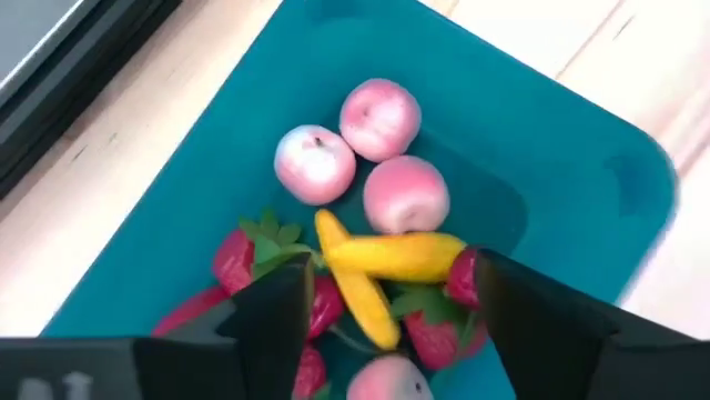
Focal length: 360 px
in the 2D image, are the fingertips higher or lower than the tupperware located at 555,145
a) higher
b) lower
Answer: b)
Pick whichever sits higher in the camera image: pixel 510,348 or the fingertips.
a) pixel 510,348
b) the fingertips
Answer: b)
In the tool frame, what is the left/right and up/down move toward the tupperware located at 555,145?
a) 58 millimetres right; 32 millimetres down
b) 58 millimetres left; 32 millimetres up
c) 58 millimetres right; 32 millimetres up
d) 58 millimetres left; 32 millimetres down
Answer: c)
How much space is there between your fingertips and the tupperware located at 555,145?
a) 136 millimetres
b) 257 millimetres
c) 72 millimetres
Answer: c)
